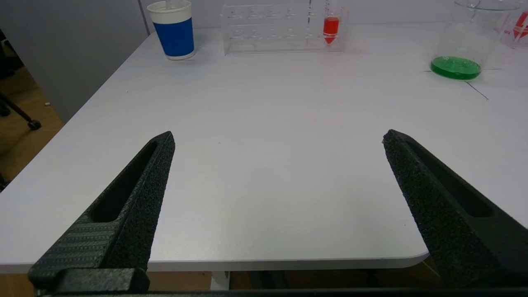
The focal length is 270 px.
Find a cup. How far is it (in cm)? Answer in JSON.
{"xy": [171, 20], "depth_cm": 47.8}
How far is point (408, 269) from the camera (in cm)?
23.6
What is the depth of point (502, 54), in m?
0.50
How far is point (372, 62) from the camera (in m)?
0.49
